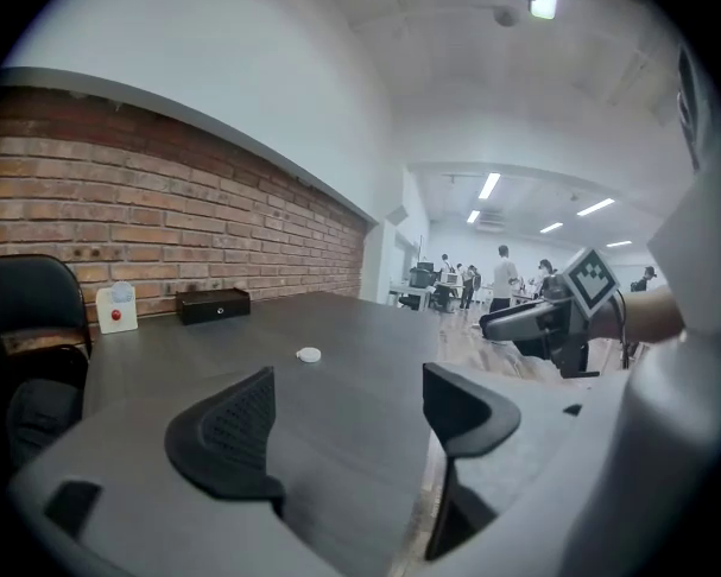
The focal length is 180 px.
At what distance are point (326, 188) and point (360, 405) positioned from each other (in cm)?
109.4

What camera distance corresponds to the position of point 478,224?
4441 mm

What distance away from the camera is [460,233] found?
464.7 cm

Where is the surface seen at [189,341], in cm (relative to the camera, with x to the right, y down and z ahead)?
(-43.4, 14.2, 33.9)

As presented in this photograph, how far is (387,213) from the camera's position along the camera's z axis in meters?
1.703

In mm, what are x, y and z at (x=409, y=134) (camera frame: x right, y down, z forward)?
(571, -1725, 1594)

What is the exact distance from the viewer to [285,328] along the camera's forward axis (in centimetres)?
55.1

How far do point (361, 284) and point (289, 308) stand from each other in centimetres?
114.6

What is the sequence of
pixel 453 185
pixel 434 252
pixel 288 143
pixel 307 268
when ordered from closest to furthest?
pixel 288 143 < pixel 307 268 < pixel 453 185 < pixel 434 252

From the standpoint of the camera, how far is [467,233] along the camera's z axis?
4.566 meters

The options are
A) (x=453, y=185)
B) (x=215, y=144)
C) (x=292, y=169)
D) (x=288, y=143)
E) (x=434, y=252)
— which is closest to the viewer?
(x=215, y=144)

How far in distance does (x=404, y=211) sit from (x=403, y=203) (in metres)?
0.147

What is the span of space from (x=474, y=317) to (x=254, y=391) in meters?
4.564

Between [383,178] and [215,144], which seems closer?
[215,144]

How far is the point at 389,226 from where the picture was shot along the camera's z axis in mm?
1838

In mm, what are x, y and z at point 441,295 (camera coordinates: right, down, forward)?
(1843, 159, 3912)

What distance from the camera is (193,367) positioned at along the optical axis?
0.861 feet

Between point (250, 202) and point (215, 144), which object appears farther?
point (250, 202)

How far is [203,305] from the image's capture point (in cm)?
45.0

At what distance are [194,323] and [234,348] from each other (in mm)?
215

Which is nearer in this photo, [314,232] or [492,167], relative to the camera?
[314,232]

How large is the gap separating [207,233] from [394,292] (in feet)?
6.648

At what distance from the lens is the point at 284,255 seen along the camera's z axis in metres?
0.913
